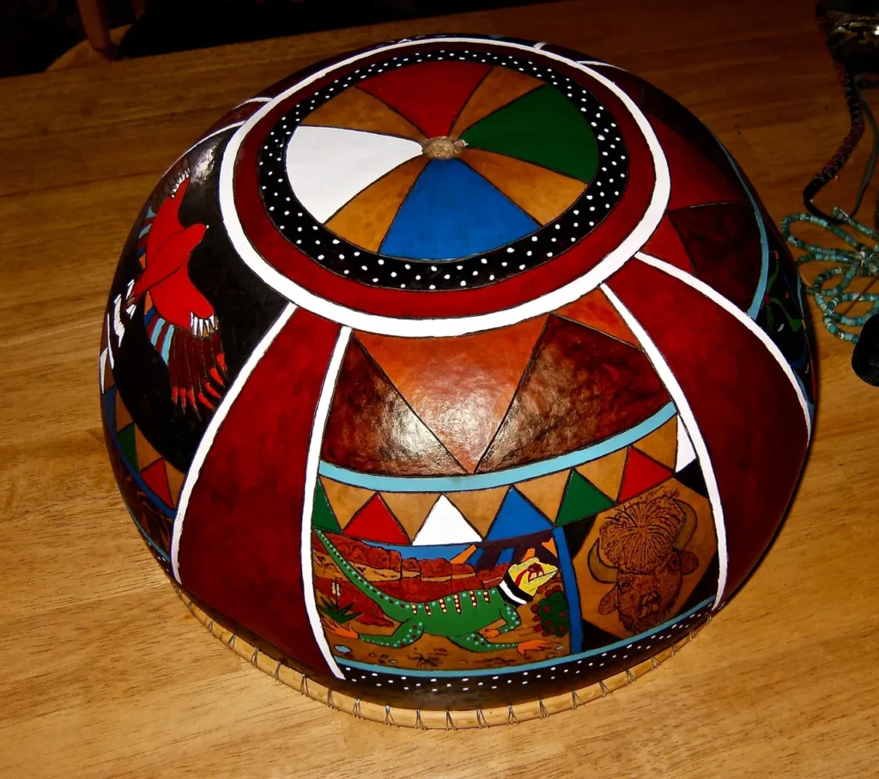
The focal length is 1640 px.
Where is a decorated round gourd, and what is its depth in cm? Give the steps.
Position in the image: (453, 374)
Edge pixels: (100, 384), (812, 363)
Size in the image = √((812 - 100)² + (384 - 363)²) = 712 px
Real size ≈ 35.0 cm
Depth = focal length × real size / size in the image = 1640 × 35.0 / 712 = 80.6 cm
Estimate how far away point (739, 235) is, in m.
0.840
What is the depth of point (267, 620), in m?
0.834
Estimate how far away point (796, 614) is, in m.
0.972
